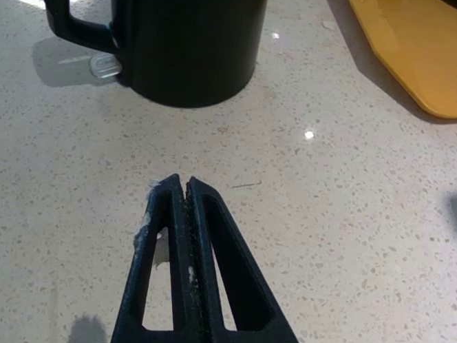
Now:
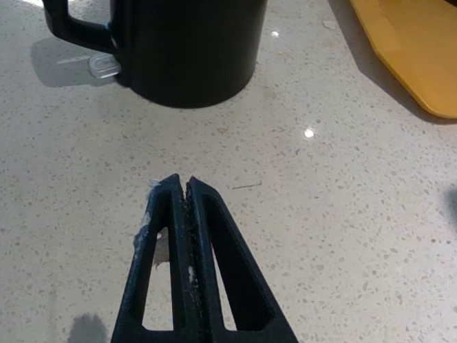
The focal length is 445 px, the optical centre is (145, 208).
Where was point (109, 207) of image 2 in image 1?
[110, 206]
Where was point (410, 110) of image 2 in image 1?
[409, 110]
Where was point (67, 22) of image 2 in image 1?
[68, 22]
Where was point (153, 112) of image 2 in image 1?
[154, 112]
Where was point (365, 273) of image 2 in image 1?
[364, 271]
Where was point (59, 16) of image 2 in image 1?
[61, 16]
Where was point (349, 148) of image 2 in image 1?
[349, 147]
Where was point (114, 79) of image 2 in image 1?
[115, 79]
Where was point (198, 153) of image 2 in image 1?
[198, 153]
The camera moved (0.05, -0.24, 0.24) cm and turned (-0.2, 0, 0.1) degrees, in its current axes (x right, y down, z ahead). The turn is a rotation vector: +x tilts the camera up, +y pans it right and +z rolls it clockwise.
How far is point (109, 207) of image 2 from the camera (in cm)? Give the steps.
In image 1: (110, 206)
Lens distortion: small
Without the rotation = (110, 206) rotated by (0.2, 0, -0.1) degrees = (110, 205)
Disparity in y = 205 - 207 = -2 px, too small to triangulate
Depth by eye: about 35.1 cm
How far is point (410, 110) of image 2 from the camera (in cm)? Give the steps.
In image 1: (409, 110)
Lens distortion: small
Without the rotation = (409, 110) rotated by (0.2, 0, -0.1) degrees = (409, 108)
Disparity in y = 108 - 110 = -2 px, too small to triangulate
Depth by eye: about 40.1 cm
